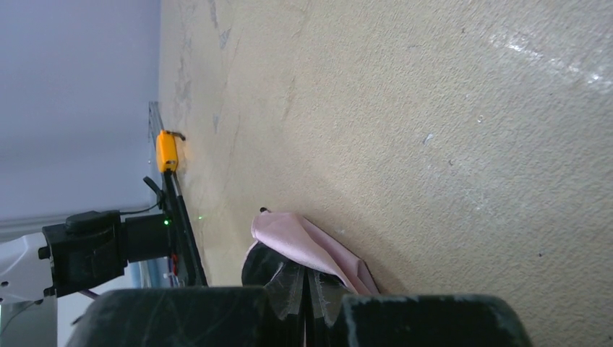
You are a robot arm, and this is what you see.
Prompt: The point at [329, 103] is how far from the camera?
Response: 13.7 cm

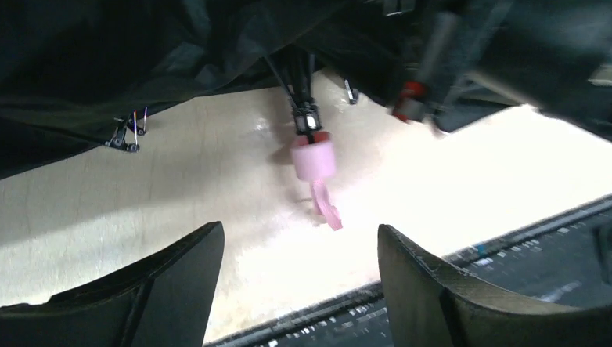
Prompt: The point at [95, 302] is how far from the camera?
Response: 6.7 cm

